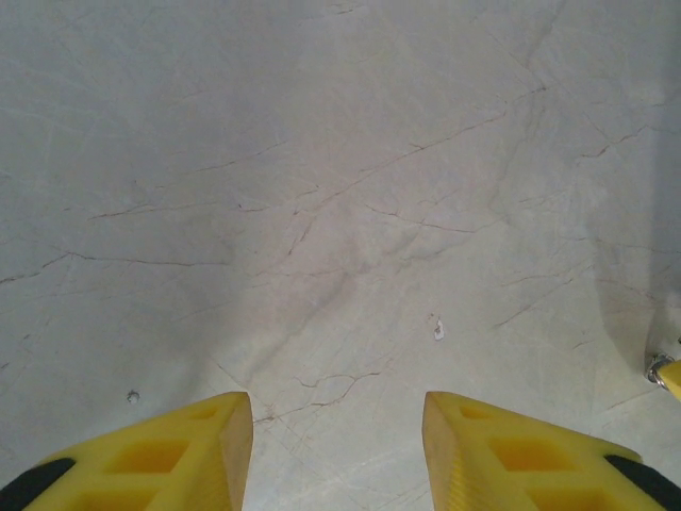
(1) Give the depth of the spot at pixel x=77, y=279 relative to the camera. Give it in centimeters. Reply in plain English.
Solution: The camera is 16.0 centimeters from the spot at pixel x=77, y=279.
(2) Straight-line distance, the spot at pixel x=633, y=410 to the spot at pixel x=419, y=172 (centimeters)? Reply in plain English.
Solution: Around 18.0 centimeters, point to point.
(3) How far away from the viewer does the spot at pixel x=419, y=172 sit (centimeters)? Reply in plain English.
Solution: 21.3 centimeters.
